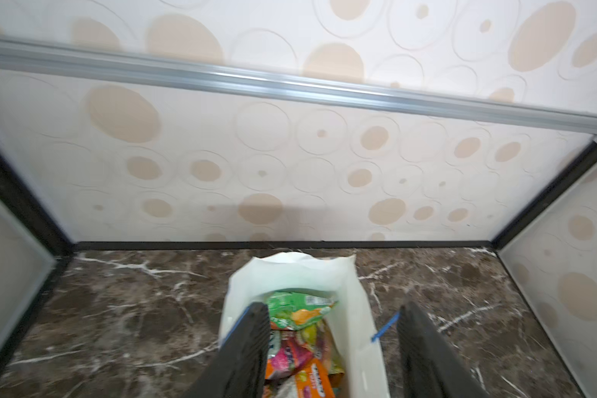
The bag at pixel (298, 272) sits 13.2 inches from the gripper's fingertips.
